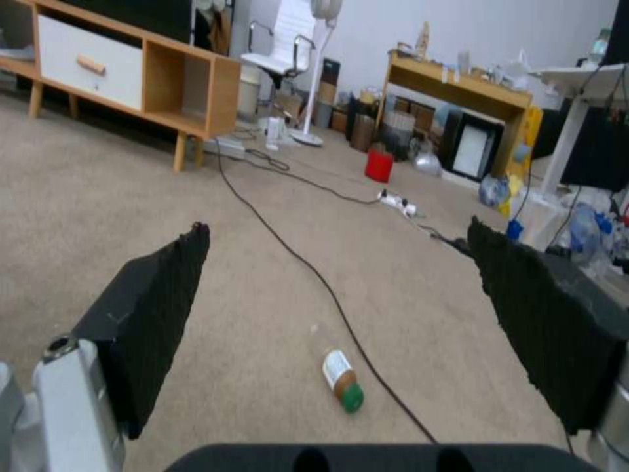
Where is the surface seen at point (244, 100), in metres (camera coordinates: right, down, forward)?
(-0.579, -0.823, 2.603)

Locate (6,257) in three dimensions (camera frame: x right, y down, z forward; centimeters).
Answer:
(-64.6, 3.8, 66.1)

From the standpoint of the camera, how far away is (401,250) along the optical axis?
4.207ft

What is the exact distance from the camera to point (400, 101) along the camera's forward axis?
3523mm

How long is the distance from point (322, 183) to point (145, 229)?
1.03 metres

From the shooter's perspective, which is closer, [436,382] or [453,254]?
[436,382]

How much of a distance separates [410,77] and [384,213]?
1.99 metres

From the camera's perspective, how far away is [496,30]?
3627 mm

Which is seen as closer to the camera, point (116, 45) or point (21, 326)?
point (21, 326)

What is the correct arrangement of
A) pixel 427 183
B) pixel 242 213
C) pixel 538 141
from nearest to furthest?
pixel 242 213, pixel 427 183, pixel 538 141

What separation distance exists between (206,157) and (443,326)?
4.084 feet

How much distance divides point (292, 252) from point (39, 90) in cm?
127.7

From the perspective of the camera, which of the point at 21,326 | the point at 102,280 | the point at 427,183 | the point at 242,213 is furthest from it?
the point at 427,183

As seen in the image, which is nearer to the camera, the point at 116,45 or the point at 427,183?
the point at 116,45

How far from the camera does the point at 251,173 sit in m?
1.57

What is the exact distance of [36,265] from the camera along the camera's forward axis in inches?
26.17

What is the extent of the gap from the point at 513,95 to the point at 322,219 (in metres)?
2.54

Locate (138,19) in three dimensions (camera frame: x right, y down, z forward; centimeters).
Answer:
(-82.3, -75.0, 147.0)

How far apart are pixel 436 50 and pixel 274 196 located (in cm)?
322.1

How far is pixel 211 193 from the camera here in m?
1.24

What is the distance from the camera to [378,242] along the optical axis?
1.28 meters

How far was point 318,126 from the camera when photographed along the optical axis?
368.4 cm

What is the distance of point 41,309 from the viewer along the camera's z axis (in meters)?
0.58
